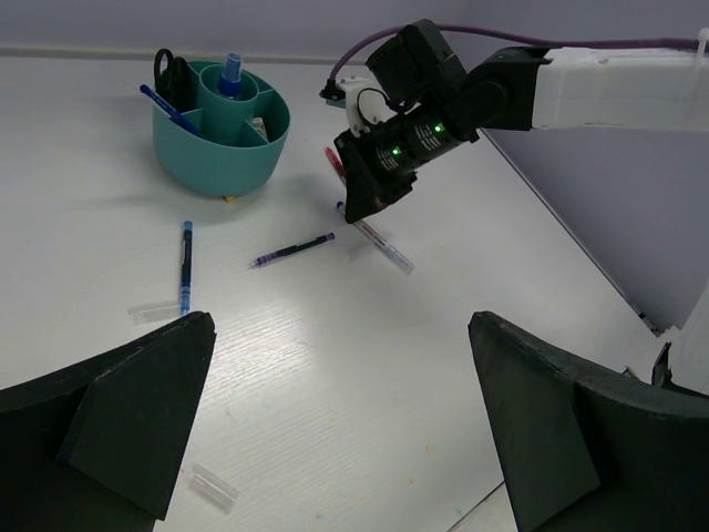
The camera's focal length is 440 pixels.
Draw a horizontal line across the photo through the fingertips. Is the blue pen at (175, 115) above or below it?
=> Above.
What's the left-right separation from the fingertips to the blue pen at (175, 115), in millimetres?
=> Left by 173 mm.
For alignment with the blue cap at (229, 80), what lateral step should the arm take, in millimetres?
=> Left by 122 mm.
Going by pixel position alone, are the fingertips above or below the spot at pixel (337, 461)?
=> Above.
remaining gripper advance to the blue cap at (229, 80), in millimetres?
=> 343 mm.
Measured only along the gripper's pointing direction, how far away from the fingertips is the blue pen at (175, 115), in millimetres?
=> 307 mm.
